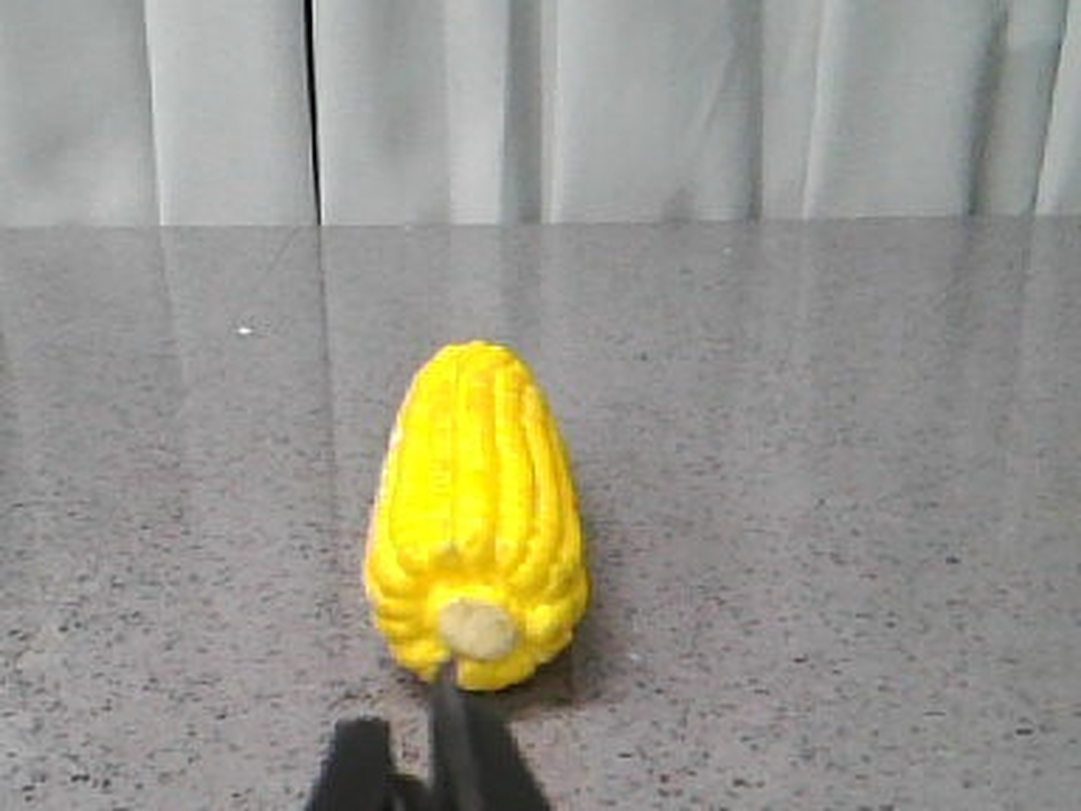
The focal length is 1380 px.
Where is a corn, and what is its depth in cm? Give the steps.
Position in the image: (477, 550)
Endpoints: (373, 515), (578, 515)
Apparent size = 578 - 373 = 205 px
Physical size ≈ 4.8 cm
Depth = focal length · physical size / apparent size = 1380 · 4.8 / 205 = 32.3 cm
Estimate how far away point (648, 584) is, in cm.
36.7
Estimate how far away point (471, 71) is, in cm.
74.3
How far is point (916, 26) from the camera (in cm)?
71.6
